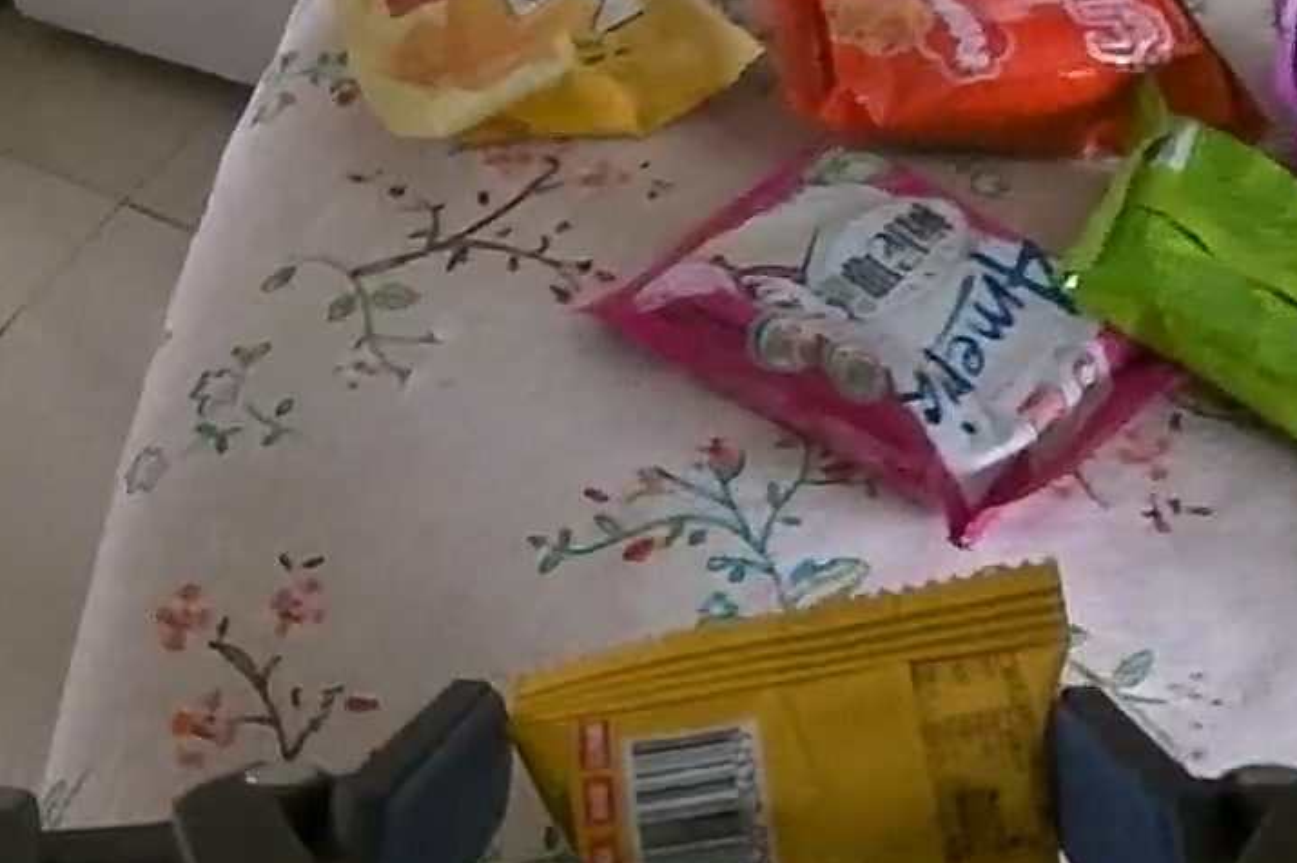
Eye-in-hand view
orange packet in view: Y.
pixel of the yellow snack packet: (826, 843)
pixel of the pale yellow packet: (528, 40)
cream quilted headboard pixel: Can't see any cream quilted headboard.
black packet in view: N.
